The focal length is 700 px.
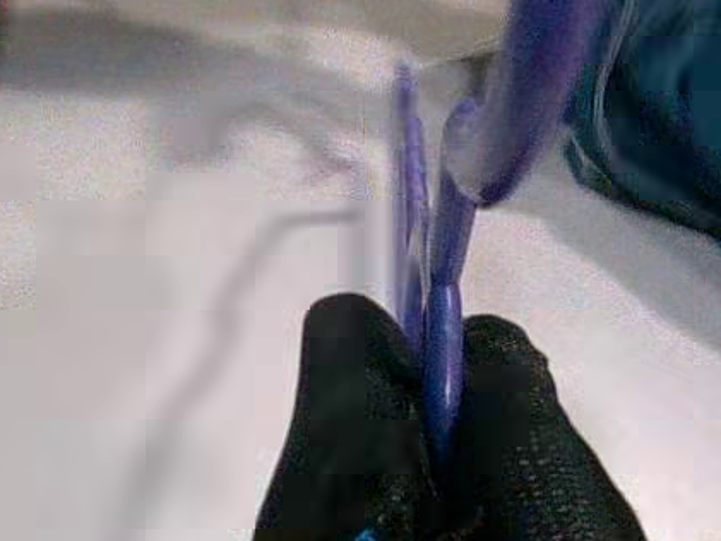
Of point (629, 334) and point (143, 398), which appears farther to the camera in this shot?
point (629, 334)

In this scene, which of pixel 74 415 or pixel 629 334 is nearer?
pixel 74 415

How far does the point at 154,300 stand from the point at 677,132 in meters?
0.215

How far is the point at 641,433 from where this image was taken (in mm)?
217

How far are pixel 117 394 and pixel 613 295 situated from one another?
0.589ft

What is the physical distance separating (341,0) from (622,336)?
0.842ft

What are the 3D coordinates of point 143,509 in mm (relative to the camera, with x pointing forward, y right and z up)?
(175, -55, -61)

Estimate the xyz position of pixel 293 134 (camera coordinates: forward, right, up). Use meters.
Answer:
(0.302, -0.029, 0.059)

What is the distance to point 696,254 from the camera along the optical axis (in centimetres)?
28.9

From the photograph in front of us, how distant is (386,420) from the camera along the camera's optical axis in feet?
0.225

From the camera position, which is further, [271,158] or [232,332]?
[271,158]

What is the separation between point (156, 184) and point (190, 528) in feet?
0.451

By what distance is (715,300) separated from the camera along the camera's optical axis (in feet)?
0.888

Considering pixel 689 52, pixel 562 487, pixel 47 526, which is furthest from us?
pixel 689 52

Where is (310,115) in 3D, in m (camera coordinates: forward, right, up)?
(0.313, -0.023, 0.070)

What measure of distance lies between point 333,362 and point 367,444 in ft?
0.048

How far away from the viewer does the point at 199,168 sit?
27.5 cm

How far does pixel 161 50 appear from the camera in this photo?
1.089 feet

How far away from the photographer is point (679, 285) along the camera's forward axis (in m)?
0.273

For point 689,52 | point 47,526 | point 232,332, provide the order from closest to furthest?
1. point 47,526
2. point 232,332
3. point 689,52

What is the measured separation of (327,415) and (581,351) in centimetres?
18.7

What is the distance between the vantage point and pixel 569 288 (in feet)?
0.854

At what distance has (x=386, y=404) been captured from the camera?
0.233 feet
